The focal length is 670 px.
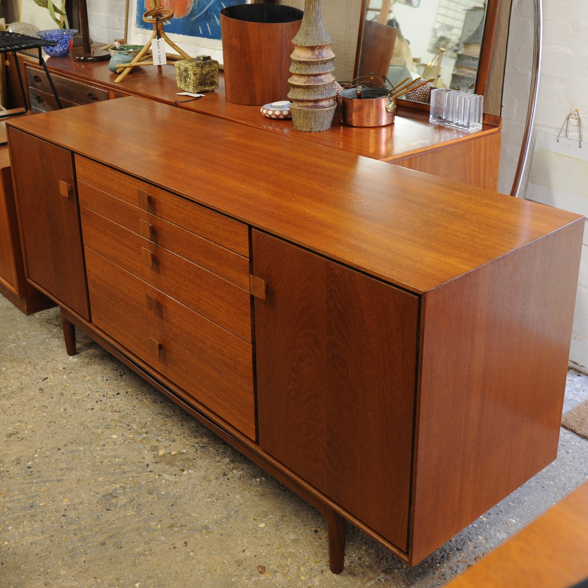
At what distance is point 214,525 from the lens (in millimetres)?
1688

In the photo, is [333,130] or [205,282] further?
[333,130]

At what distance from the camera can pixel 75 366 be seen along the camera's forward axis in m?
2.38

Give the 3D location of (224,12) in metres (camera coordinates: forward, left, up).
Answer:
(2.37, 0.25, 1.00)

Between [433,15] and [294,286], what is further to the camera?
[433,15]

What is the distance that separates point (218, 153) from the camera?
1829mm

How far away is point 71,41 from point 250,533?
9.28 ft

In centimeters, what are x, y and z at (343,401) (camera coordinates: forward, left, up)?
(131, -10, -21)

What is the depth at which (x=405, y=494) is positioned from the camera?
1.25 meters

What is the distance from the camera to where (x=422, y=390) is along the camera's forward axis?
1140mm

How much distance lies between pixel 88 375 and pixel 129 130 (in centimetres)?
86

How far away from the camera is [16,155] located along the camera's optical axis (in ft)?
7.31

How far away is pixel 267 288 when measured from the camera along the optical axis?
1.40 m

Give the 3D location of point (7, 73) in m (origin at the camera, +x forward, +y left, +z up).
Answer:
(3.78, 1.62, 1.25)

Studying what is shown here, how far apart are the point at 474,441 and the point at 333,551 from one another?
459 mm

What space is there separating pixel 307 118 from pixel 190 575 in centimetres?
131

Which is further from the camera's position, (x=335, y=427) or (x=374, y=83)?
(x=374, y=83)

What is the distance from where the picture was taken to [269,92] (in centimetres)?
231

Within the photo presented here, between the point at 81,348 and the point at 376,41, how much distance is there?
1.53 meters

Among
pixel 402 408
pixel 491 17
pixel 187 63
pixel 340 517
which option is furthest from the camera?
pixel 187 63

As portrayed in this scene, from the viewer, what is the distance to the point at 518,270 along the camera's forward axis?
123 cm

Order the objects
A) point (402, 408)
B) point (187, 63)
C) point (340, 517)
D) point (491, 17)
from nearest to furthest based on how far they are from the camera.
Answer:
point (402, 408) < point (340, 517) < point (491, 17) < point (187, 63)

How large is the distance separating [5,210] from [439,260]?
73.5 inches
